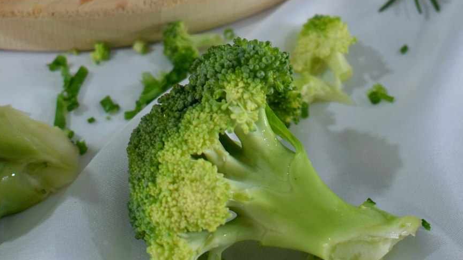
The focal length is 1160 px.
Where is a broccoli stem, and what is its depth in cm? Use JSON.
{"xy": [299, 205], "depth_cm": 31.5}
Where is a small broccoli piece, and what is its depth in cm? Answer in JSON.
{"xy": [239, 176], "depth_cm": 31.5}
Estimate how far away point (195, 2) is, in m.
0.388
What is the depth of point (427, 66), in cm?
37.2
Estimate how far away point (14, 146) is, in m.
0.331
